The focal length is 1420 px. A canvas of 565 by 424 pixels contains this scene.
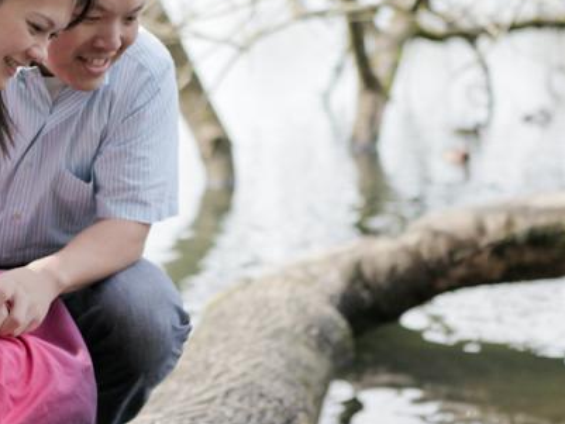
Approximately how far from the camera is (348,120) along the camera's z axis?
40.0ft

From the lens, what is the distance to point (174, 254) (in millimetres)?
7694

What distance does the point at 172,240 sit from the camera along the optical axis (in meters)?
8.03

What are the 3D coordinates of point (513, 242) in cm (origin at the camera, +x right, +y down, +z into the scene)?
(88, 12, 551)

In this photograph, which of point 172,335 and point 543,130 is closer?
point 172,335

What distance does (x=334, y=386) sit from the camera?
5.29m

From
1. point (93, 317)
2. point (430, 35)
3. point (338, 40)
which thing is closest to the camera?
point (93, 317)

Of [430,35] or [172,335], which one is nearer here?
[172,335]

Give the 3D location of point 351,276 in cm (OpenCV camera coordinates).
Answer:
(28, 26, 574)

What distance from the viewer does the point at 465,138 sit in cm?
1123

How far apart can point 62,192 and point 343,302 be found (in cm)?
278

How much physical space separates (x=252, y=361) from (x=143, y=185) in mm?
1865

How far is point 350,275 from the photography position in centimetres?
574

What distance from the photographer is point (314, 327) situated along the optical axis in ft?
17.2

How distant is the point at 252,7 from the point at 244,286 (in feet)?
6.34

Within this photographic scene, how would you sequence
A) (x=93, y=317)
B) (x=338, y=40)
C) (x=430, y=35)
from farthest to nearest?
(x=338, y=40)
(x=430, y=35)
(x=93, y=317)

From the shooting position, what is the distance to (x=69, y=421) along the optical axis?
2598 millimetres

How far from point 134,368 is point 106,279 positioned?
0.64 ft

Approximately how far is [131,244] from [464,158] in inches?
294

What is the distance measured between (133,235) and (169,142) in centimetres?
23

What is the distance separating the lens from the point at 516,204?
5571mm

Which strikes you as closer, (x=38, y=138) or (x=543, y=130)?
(x=38, y=138)

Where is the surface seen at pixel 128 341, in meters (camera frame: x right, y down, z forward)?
(-0.32, 0.27, 2.93)
